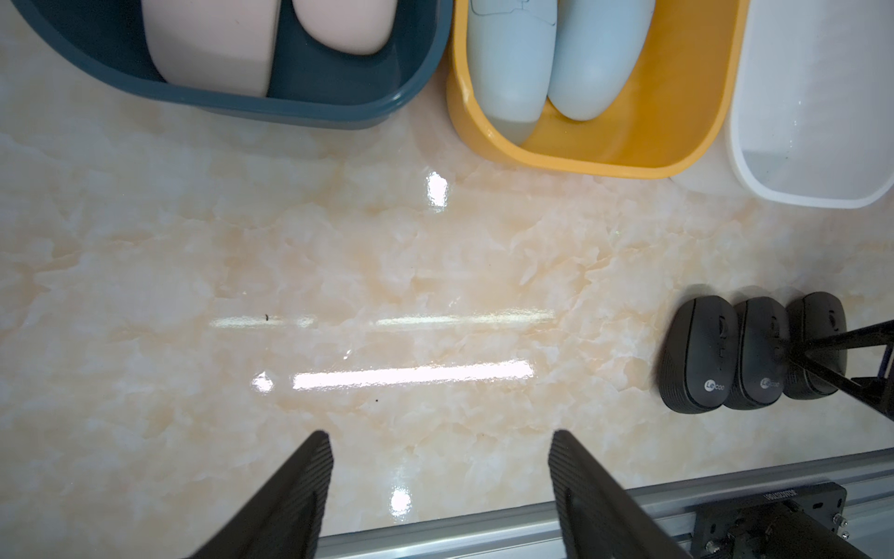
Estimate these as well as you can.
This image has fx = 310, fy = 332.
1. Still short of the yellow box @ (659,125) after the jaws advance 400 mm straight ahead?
No.
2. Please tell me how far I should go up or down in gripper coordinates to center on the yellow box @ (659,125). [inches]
Up by 3.0 in.
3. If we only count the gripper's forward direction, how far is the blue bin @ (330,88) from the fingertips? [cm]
15.4 cm.
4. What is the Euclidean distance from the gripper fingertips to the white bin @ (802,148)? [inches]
14.8 in.
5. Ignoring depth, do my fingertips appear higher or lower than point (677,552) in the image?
Higher.
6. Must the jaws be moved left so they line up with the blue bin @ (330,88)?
Yes.
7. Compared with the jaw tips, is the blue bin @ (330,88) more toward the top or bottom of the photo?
Top.
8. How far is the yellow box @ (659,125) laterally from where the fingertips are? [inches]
Right by 5.7 in.
